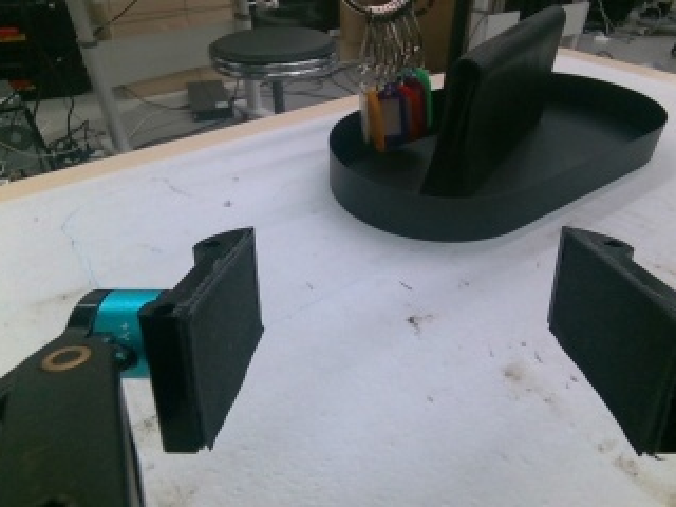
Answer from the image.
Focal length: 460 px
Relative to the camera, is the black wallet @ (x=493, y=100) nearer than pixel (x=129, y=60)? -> yes
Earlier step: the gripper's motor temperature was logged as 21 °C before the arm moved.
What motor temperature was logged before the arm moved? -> 21 °C
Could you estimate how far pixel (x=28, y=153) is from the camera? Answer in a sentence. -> Looking through the camera, pixel (x=28, y=153) is about 137.6 cm away.
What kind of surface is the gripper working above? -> It is above a white tabletop with some smudges and dark specks on it.
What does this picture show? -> A robot gripper's two black jaws are open over a white tabletop, facing a dark oval tray that holds a black object and a bunch of colourful key tags.
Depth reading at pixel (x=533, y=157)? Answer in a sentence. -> Pixel (x=533, y=157) appears at a camera distance of 35.6 cm.
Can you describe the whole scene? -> Two black gripper jaws, one with a teal part beside it, reach over a marked white table. Further back, an oval dark tray has an upright black object in it, with colourful tags hanging from a metal ring next to it. Behind the table are a round stool, cables and other equipment.
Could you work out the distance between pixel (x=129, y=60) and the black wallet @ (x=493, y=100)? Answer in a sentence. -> The distance from pixel (x=129, y=60) to the black wallet @ (x=493, y=100) is 160.7 cm.
